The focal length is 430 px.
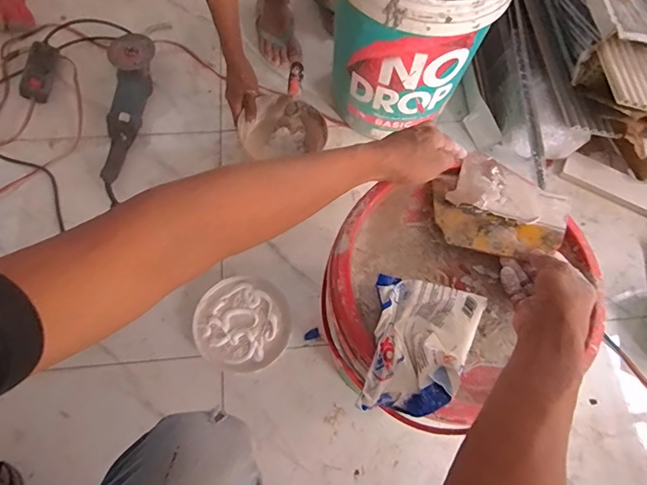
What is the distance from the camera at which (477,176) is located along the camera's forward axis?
1.737 feet

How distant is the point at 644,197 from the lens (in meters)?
0.954

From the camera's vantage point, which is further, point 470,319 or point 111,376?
point 111,376

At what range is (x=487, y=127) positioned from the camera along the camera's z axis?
97.5cm

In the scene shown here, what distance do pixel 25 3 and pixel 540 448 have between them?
1343mm

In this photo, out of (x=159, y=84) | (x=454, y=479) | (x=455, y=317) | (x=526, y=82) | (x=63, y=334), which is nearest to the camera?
(x=63, y=334)

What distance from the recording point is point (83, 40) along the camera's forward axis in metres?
1.018

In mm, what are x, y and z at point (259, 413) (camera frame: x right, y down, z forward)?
(-111, 296, 751)

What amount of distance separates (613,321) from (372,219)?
0.673m

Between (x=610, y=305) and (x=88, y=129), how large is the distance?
3.838 feet

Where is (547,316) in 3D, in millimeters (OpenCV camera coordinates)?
(201, 67, 390)

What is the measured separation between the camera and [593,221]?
0.945 metres

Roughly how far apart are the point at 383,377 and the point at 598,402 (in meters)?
0.604

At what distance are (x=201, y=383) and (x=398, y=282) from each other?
1.581 feet

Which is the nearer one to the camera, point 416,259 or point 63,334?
point 63,334

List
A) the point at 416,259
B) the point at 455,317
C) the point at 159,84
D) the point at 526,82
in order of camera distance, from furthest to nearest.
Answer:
the point at 159,84, the point at 526,82, the point at 416,259, the point at 455,317

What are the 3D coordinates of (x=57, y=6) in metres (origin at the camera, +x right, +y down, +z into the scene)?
(-0.663, -0.588, 1.081)

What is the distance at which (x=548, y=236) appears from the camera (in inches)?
19.22

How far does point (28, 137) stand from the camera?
932mm

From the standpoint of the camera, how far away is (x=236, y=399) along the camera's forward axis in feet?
2.487

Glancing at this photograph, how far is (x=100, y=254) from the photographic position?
263mm

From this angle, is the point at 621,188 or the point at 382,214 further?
the point at 621,188

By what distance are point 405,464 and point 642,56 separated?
0.905 m
